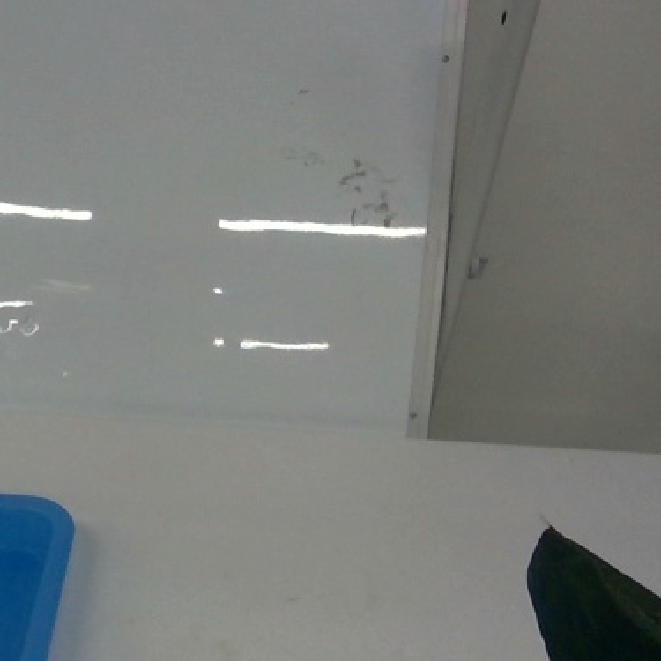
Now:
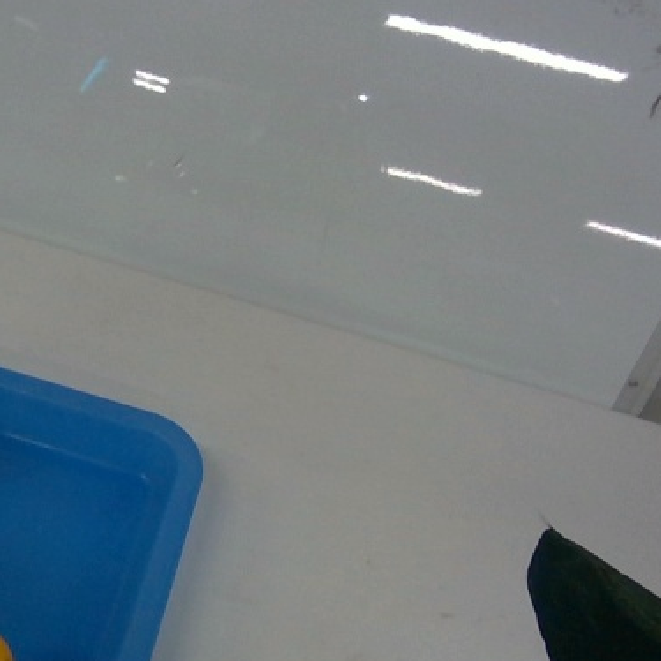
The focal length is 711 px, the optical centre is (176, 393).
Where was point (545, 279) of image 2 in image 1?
[324, 352]
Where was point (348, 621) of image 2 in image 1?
[213, 618]
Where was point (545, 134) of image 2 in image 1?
[288, 250]
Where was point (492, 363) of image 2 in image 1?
[307, 426]
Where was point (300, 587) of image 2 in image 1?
[171, 603]
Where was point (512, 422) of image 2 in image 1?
[326, 461]
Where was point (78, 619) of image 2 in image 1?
out of view
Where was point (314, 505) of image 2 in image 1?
[175, 544]
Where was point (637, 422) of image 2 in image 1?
[424, 443]
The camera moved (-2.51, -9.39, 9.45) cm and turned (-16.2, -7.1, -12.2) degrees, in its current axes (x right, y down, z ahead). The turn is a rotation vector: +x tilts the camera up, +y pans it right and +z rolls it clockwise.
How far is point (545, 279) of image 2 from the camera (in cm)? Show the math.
Match in image 1: (324, 352)
Lens distortion: small
With the camera's turn undone = (324, 352) rotated by (16.2, 7.1, 12.2) degrees = (458, 183)
Parallax in y = 183 - 279 = -96 px
Pixels from centre = 183 - 393 = -210 px
Depth = (focal length × move down - pixels from centre × move ahead) / parallax = (711 × (-9.39) - (-210) × 9.45) / (-96) = (-6676.29 - (-1984.5)) / (-96) = -4691.79 / (-96) = 48.9 cm
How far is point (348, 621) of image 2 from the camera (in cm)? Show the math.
Match in image 1: (213, 618)
Lens distortion: small
With the camera's turn undone = (213, 618) rotated by (16.2, 7.1, 12.2) degrees = (272, 424)
Parallax in y = 424 - 621 = -197 px
Pixels from centre = 424 - 393 = 31 px
Depth = (focal length × move down - pixels from centre × move ahead) / parallax = (711 × (-9.39) - 31 × 9.45) / (-197) = (-6676.29 - 292.95) / (-197) = -6969.24 / (-197) = 35.4 cm
